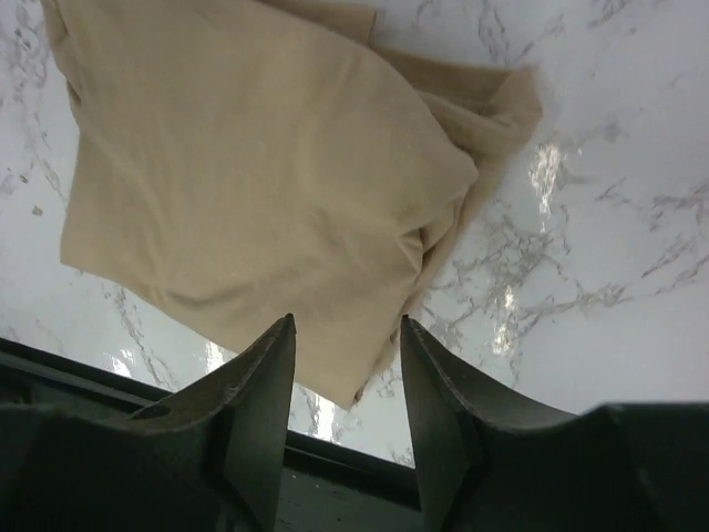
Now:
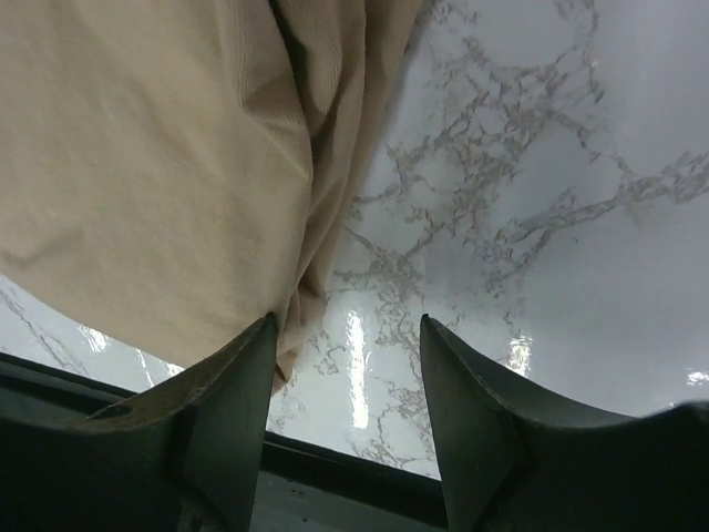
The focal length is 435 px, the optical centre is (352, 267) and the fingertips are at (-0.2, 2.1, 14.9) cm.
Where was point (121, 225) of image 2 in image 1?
[284, 286]
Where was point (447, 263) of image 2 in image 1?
[478, 328]
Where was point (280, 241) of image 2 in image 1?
[389, 308]
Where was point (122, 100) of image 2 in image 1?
[310, 218]
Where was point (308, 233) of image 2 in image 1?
[403, 304]
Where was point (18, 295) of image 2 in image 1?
[143, 325]
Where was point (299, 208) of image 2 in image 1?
[406, 290]
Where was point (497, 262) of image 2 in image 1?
[509, 330]
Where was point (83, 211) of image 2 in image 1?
[258, 274]
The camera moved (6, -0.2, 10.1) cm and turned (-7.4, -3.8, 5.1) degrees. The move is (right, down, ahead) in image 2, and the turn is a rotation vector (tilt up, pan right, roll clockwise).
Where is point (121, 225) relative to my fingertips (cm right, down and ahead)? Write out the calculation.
In image 1: (284, 286)
Lens distortion: small
Corrected for the turn = (284, 286) rotated by (7.4, 3.8, -5.1) degrees = (313, 235)
Shift in x = 313 - 121 = 192 px
Pixels from centre = 313 - 352 = -39 px
Depth = (focal length × move right - pixels from centre × move ahead) / shift = (435 × 6 - (-39) × 10.1) / 192 = (2610 - (-393.9)) / 192 = 3003.9 / 192 = 15.6 cm
Right of the camera = (x - centre x) × depth / focal length = (121 - 352) × 15.6 / 435 = -8.3 cm
Down from the camera = (y - centre y) × depth / focal length = (225 - 267) × 15.6 / 435 = -1.5 cm
From the fingertips = (right, down, depth) - fingertips = (-8.3, -1.5, 15.6) - (-0.2, 2.1, 14.9) = (-8.1, -3.6, 0.7) cm
Between the fingers? no
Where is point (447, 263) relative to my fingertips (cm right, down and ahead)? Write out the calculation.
In image 1: (478, 328)
Lens distortion: small
Corrected for the turn = (478, 328) rotated by (7.4, 3.8, -5.1) degrees = (511, 259)
Shift in x = 511 - 447 = 64 px
Pixels from centre = 511 - 352 = 159 px
Depth = (focal length × move right - pixels from centre × move ahead) / shift = (435 × 6 - 159 × 10.1) / 64 = (2610 - 1605.9) / 64 = 1004.1 / 64 = 15.7 cm
Right of the camera = (x - centre x) × depth / focal length = (447 - 352) × 15.7 / 435 = 3.4 cm
Down from the camera = (y - centre y) × depth / focal length = (263 - 267) × 15.7 / 435 = -0.1 cm
From the fingertips = (right, down, depth) - fingertips = (3.4, -0.1, 15.7) - (-0.2, 2.1, 14.9) = (3.6, -2.2, 0.8) cm
Between the fingers? no
